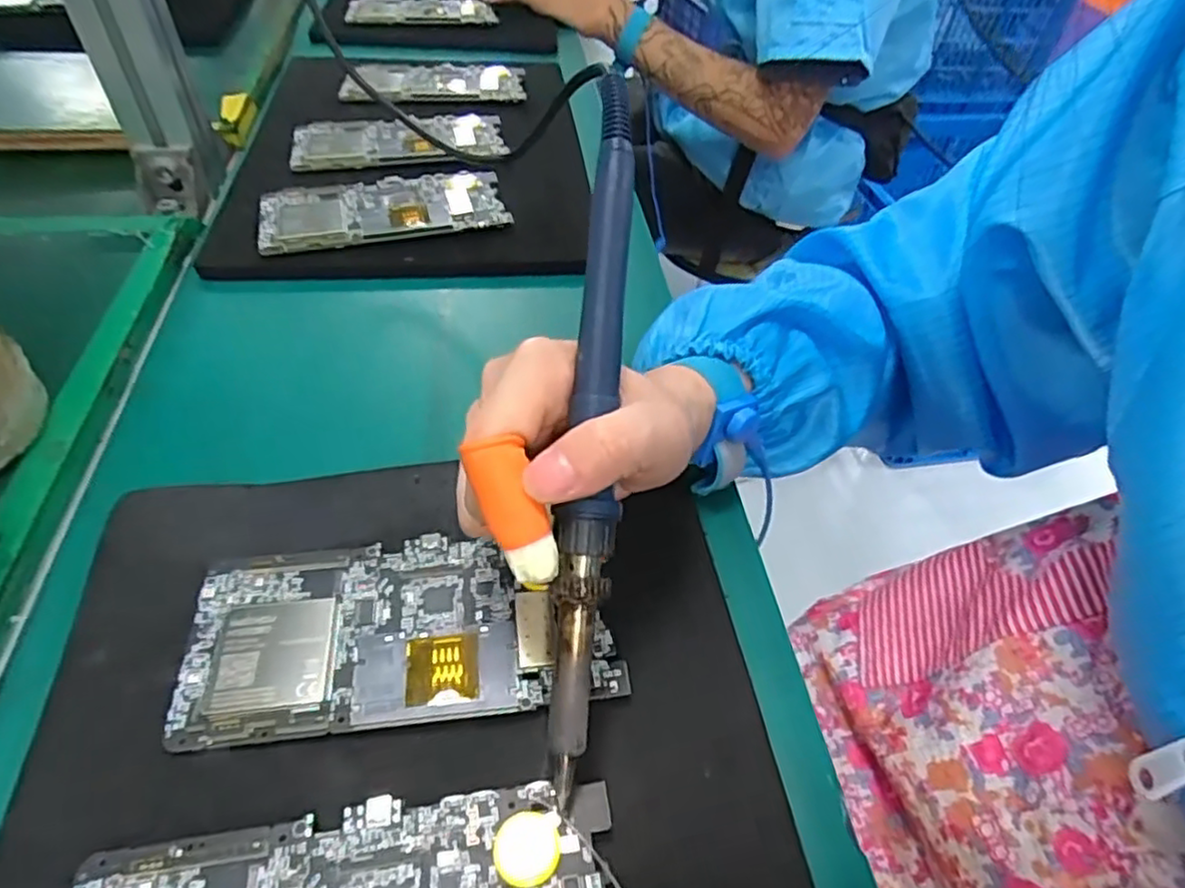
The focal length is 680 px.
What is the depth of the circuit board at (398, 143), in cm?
51.6
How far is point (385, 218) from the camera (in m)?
0.445
